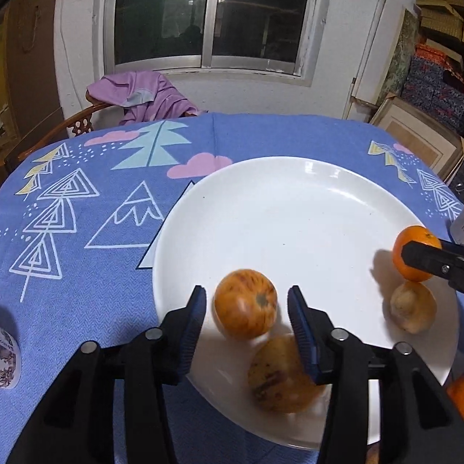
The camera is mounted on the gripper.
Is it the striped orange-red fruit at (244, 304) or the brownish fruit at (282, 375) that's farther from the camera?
The striped orange-red fruit

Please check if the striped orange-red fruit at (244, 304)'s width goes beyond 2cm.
Yes

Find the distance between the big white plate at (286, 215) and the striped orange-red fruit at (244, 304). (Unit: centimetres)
~12.1cm

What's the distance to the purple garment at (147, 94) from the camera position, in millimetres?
~650mm

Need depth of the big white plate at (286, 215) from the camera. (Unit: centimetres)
~20.8cm

